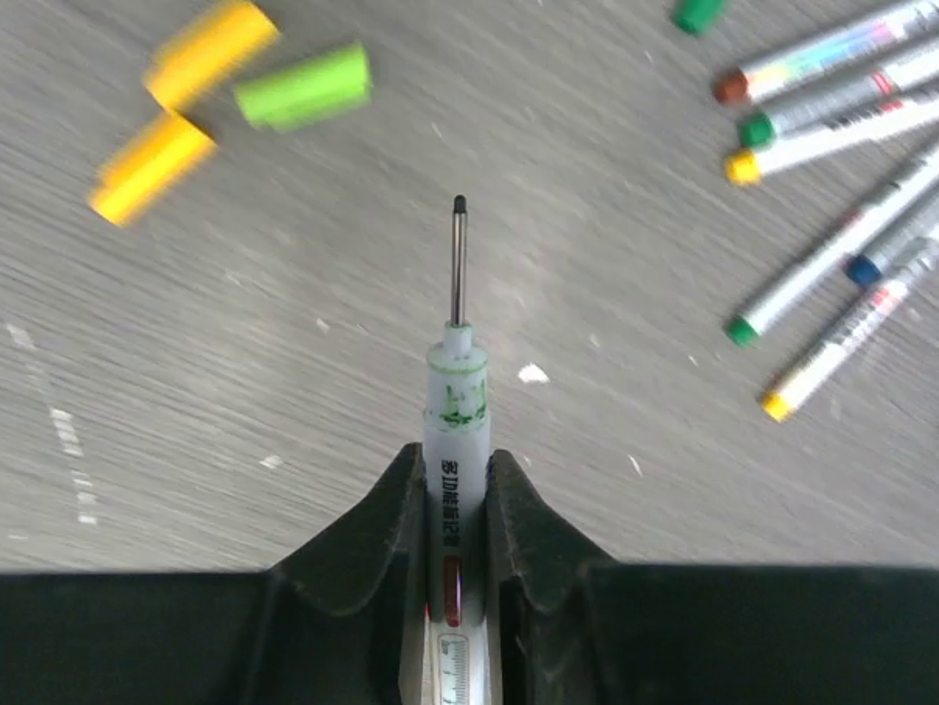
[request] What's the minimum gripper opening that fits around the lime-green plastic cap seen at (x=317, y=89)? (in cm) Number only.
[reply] 1.7
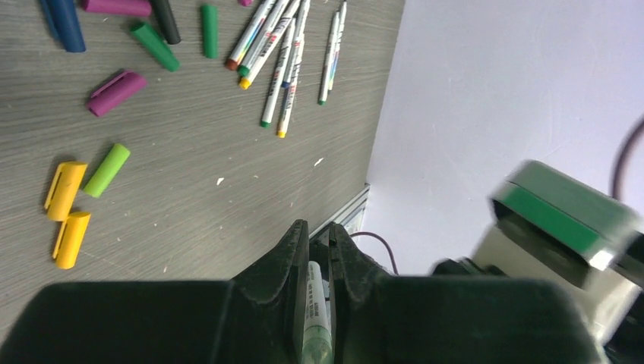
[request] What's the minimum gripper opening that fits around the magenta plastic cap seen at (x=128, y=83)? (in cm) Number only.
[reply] 1.6
